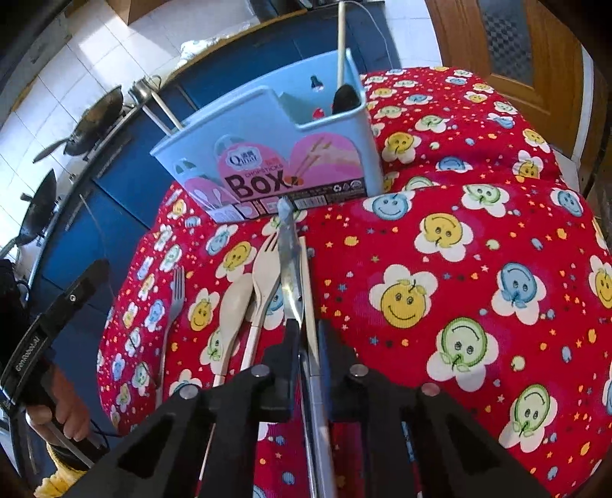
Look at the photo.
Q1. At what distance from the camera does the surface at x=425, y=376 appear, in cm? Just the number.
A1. 9.8

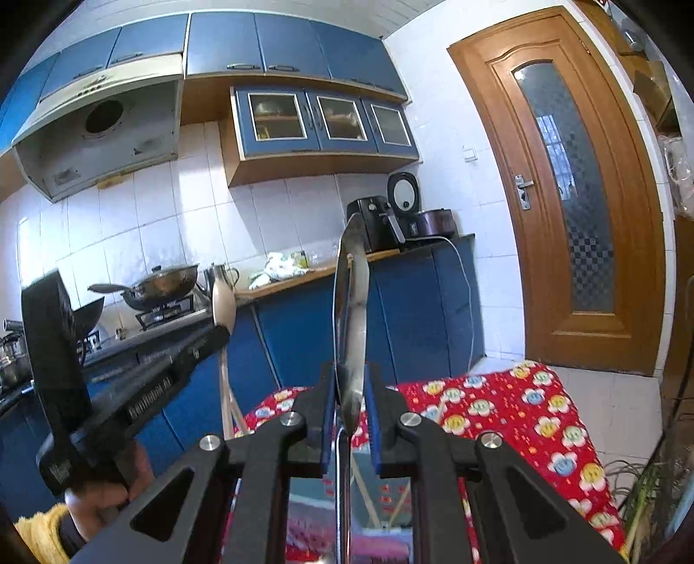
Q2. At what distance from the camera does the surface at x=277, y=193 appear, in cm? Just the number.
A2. 128.0

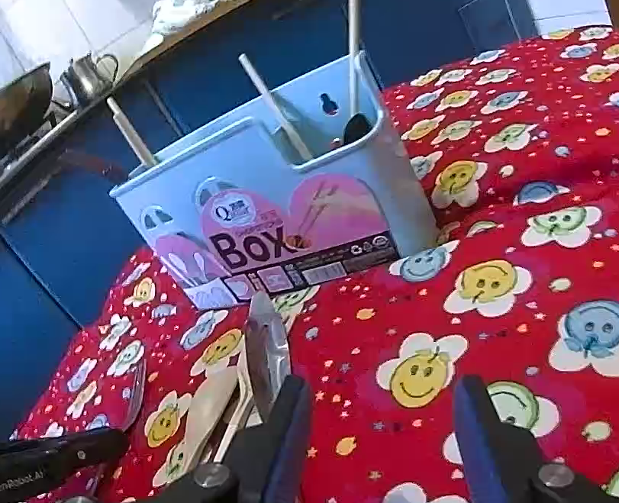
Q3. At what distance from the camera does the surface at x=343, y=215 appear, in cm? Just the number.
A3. 25.7

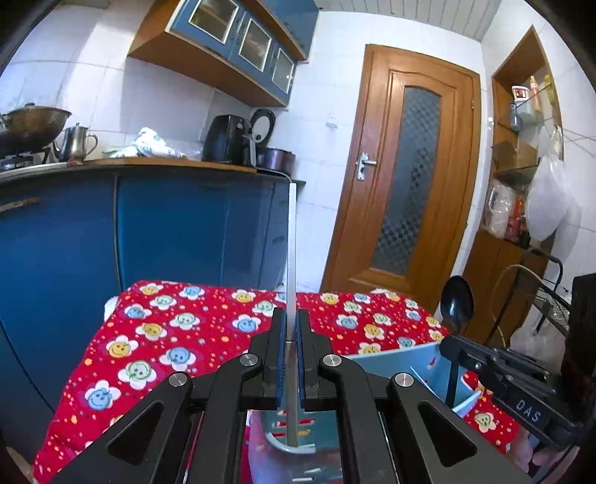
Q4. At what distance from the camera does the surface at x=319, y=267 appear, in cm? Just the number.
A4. 162.1

